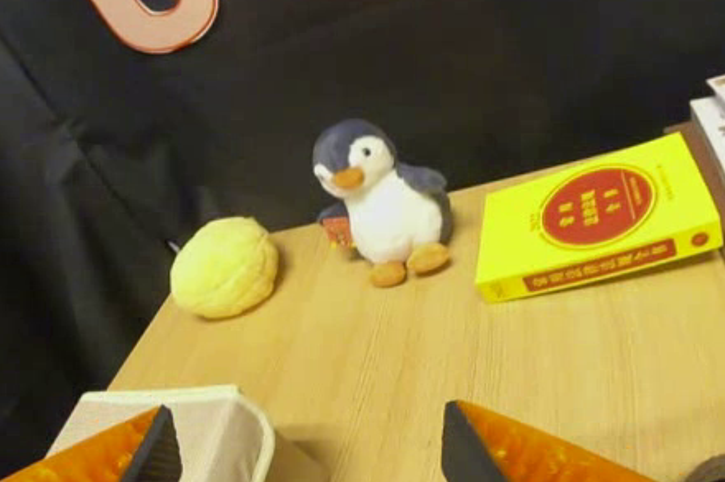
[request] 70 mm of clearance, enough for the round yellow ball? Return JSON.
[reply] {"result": false}
